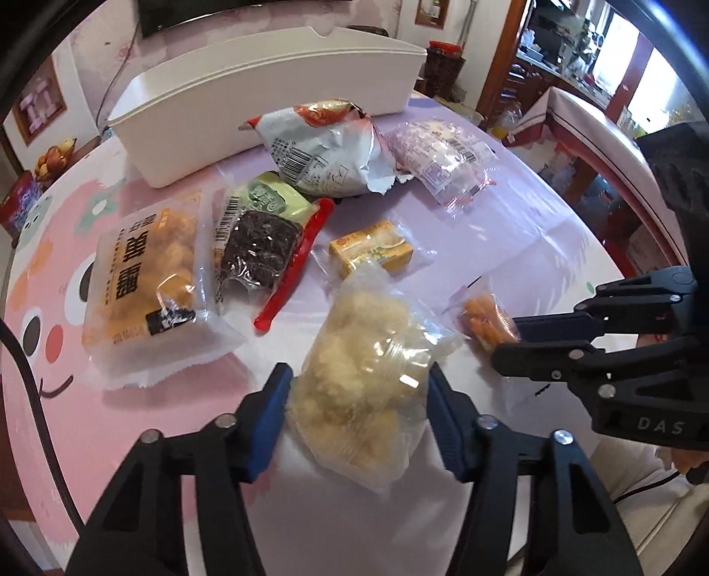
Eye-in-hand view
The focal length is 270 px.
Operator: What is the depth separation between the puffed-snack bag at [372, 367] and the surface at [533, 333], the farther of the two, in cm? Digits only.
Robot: 2.3
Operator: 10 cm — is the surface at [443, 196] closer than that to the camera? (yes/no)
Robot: No.
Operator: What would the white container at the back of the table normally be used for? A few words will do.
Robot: Holding or storing things
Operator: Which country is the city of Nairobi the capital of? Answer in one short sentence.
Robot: Nairobi is the capital of Kenya.
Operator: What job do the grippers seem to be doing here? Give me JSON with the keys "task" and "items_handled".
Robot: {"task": "picking up or sorting items on a table", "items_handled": "packaged snacks"}
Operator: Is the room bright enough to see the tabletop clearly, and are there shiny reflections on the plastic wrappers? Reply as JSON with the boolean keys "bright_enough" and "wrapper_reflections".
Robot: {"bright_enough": true, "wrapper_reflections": true}
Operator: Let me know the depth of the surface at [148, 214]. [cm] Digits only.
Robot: 11.8
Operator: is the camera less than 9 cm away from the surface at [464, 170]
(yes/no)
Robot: No.
